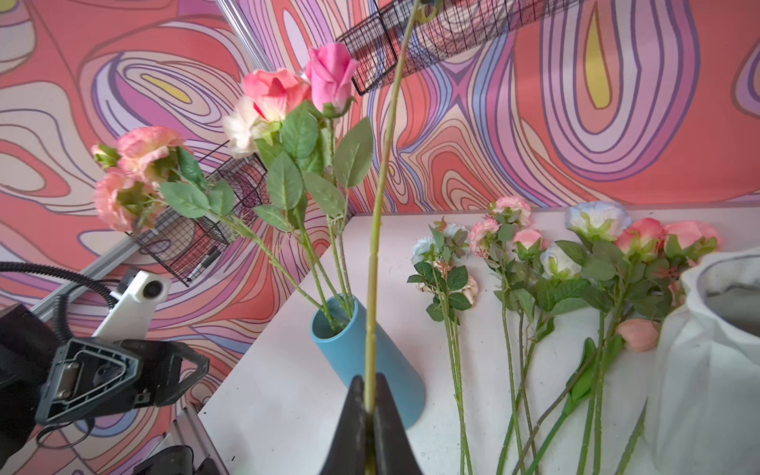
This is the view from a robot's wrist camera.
the pink rose seen at (278,91) real width = 6 centimetres
real distance the stem seen at (634,437) to the blue vase seen at (341,347) = 34 centimetres
